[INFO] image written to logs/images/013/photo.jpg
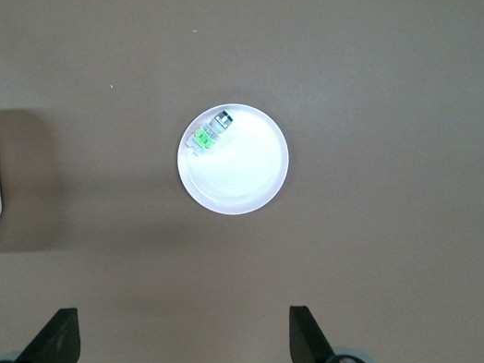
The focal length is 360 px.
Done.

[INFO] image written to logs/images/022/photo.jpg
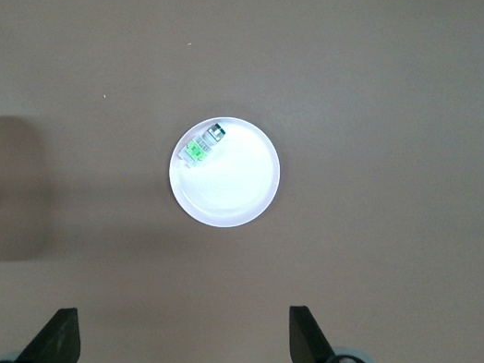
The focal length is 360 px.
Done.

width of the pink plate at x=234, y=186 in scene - 186 millimeters.
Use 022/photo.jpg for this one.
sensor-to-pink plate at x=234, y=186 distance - 614 millimeters.
